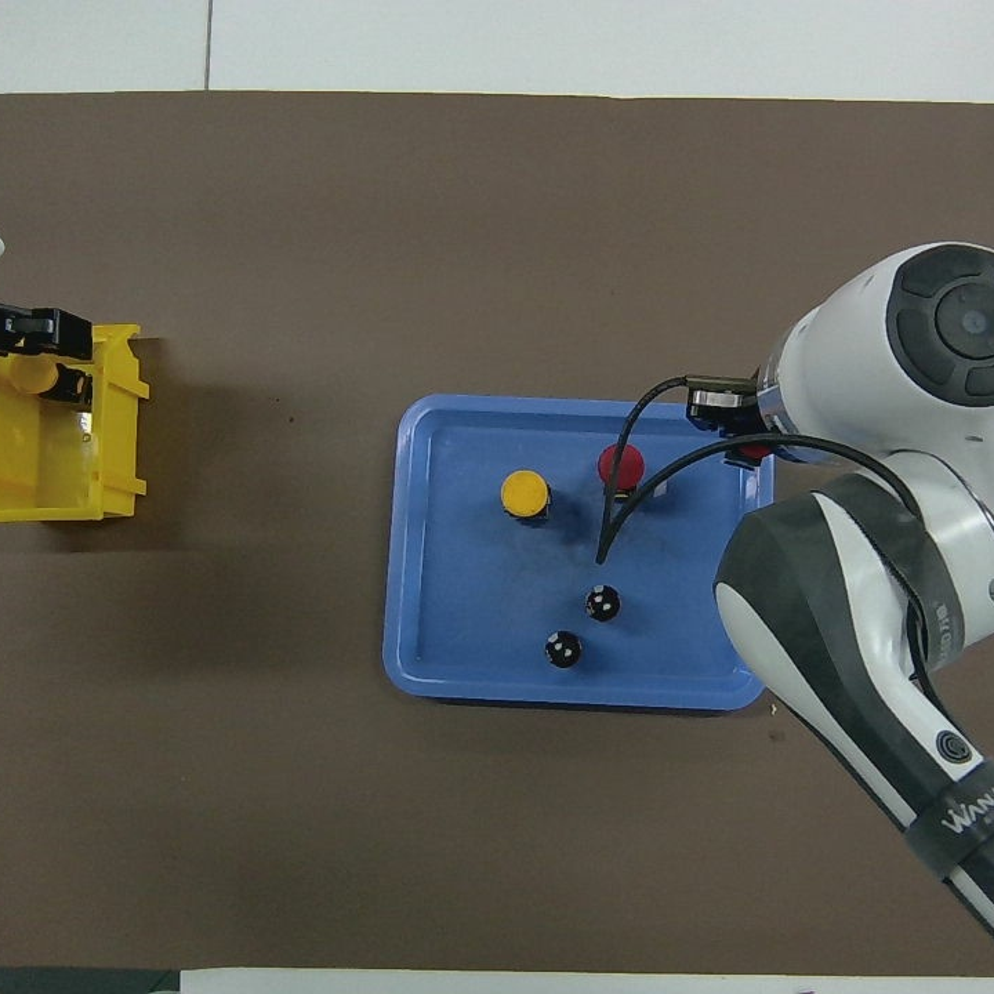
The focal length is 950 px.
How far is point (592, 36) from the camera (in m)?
0.913
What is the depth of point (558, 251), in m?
0.886
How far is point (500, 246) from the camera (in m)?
0.886
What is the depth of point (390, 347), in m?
0.876
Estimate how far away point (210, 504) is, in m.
0.851
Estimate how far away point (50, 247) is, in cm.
88.5
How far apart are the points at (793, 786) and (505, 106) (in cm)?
67.7
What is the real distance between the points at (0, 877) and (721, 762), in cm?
62.9
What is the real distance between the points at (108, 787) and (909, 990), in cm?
71.1
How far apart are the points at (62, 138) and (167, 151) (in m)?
0.101
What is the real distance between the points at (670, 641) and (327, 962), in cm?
40.4
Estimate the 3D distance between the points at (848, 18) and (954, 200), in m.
0.209
